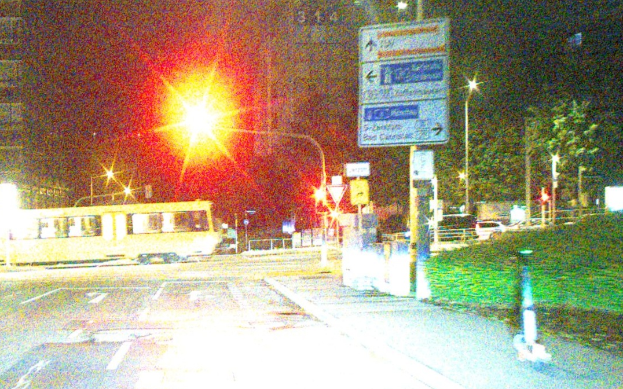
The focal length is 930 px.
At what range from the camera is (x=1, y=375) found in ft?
35.0

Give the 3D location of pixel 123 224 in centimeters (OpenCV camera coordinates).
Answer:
(-1112, 166, 5447)

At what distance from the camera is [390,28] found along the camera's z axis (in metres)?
20.4

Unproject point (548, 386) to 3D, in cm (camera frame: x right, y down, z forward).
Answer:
(237, 185, 950)

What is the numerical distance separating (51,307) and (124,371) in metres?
10.5

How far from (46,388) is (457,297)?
34.1 ft

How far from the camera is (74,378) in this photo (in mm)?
10100

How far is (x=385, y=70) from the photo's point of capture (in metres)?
20.5

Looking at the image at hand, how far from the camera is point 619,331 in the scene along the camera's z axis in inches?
476

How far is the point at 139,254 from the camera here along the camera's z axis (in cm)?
5467

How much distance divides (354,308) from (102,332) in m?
5.16

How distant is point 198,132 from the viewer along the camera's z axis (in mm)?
36714

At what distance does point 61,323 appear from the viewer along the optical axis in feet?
54.4

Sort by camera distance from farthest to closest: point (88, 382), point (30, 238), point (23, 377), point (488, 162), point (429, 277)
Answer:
point (488, 162), point (30, 238), point (429, 277), point (23, 377), point (88, 382)

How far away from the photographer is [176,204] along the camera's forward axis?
2148 inches

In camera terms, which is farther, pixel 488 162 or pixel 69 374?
pixel 488 162

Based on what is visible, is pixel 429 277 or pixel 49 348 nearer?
pixel 49 348

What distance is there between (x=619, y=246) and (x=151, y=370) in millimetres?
7484

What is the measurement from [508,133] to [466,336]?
67.9m

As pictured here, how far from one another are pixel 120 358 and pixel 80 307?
9029mm

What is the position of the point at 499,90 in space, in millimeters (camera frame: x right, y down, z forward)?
(15590, -8204, 79641)

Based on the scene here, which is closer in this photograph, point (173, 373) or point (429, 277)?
point (173, 373)

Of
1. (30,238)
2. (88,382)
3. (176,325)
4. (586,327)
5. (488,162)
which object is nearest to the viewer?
(88,382)
